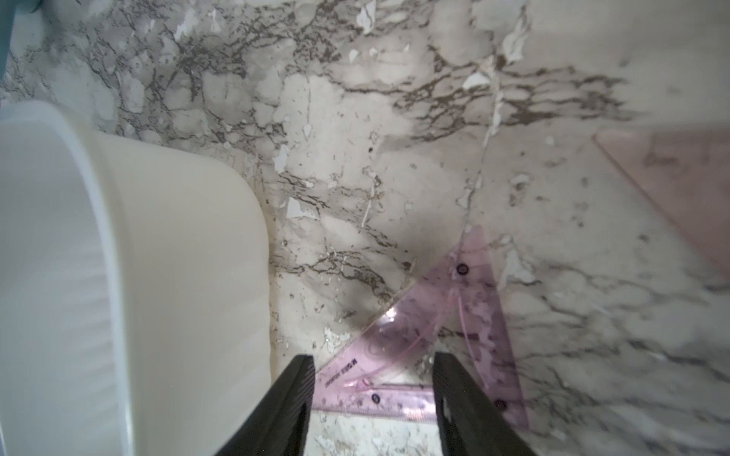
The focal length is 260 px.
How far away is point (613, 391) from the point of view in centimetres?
7.7

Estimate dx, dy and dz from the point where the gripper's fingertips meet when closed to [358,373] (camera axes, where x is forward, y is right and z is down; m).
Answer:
(0.020, -0.004, 0.011)

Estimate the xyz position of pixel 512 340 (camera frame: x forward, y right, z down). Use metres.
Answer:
(0.087, 0.050, 0.036)

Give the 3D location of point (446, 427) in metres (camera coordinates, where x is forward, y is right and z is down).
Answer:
(0.083, 0.026, 0.061)

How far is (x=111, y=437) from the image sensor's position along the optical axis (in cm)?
18.3

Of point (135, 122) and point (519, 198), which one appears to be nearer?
point (519, 198)

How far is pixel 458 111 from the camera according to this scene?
0.088 m

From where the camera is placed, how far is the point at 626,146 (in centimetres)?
7.0

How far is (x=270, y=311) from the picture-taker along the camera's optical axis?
13.6 cm

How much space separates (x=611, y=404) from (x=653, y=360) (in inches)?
0.68

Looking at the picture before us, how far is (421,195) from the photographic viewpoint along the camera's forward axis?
9.6 cm

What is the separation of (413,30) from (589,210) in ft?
0.263

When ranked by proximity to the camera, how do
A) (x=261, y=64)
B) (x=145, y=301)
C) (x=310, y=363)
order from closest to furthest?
1. (x=145, y=301)
2. (x=310, y=363)
3. (x=261, y=64)

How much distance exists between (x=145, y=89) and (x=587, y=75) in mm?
231

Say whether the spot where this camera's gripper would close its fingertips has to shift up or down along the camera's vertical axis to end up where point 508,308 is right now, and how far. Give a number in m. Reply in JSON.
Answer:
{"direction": "up", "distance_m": 0.025}

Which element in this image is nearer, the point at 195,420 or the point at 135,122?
the point at 195,420

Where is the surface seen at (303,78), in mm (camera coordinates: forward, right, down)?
(113, -28, -61)

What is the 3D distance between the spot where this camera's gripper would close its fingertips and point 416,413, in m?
0.031

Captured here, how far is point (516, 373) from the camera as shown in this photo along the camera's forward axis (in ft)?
0.288

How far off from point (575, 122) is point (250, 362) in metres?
0.149

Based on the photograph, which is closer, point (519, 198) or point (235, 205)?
point (519, 198)

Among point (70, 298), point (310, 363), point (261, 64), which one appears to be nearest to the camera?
point (310, 363)

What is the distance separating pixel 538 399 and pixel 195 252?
4.90 inches

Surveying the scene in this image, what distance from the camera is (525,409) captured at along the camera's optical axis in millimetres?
88

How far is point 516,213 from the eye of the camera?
83 millimetres

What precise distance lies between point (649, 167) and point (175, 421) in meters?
0.156

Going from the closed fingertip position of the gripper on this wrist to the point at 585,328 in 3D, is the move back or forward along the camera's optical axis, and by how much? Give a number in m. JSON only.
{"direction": "back", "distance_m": 0.017}
